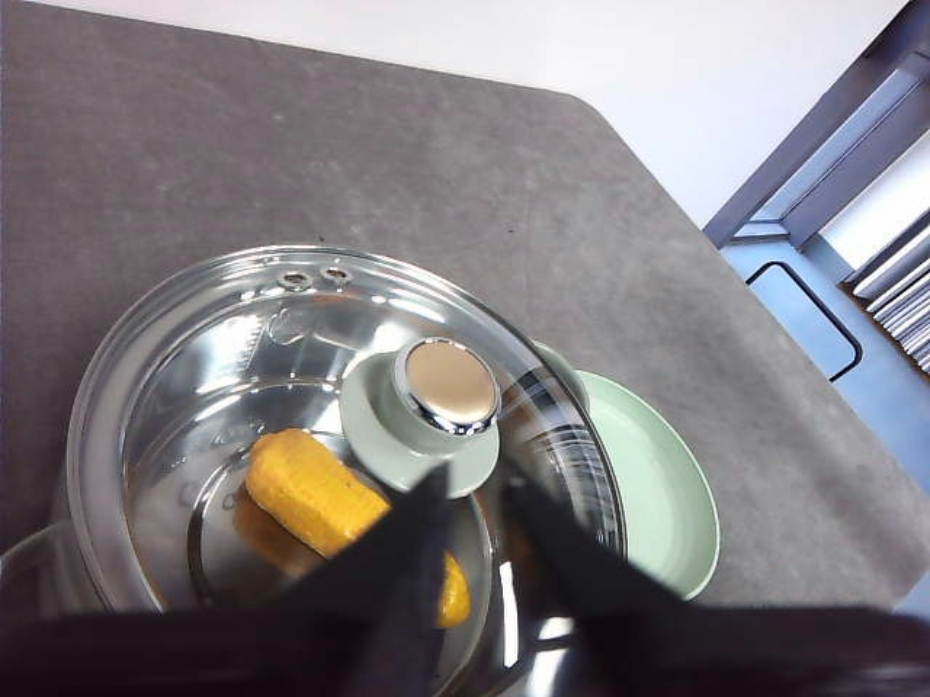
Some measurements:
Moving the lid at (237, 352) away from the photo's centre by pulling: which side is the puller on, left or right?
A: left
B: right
A
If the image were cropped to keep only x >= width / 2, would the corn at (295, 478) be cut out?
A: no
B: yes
B
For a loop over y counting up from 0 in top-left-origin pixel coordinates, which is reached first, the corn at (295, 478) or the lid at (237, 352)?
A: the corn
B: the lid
B
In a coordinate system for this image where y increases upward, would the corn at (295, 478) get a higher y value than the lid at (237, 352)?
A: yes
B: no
B
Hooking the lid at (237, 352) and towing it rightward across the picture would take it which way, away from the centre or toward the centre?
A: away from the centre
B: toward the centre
B
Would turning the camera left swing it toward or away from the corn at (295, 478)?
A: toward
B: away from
A
